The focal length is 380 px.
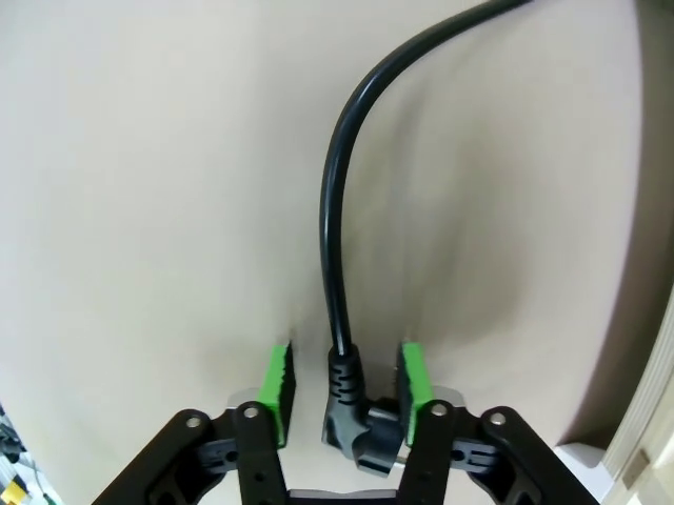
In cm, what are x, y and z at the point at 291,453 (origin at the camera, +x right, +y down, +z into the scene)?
(-2.5, 10.3, 18.6)

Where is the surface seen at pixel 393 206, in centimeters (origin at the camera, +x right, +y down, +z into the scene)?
(2.0, -2.0, 13.9)

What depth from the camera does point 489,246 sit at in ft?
0.468

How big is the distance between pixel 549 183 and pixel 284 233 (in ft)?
0.347

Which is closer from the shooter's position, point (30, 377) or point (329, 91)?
point (329, 91)

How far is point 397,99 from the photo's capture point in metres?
0.125

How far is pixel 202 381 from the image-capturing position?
0.171 meters

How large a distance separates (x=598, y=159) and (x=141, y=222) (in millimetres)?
191

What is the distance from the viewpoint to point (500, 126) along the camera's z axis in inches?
4.97

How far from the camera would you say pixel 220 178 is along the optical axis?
138 millimetres

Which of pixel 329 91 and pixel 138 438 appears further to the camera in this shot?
pixel 138 438

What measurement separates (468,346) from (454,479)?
9.7cm

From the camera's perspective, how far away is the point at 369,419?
0.143 meters

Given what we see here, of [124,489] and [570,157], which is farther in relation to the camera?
[570,157]

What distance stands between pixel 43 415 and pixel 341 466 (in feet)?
0.678

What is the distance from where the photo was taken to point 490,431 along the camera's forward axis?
92mm

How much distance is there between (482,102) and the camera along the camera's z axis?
124mm
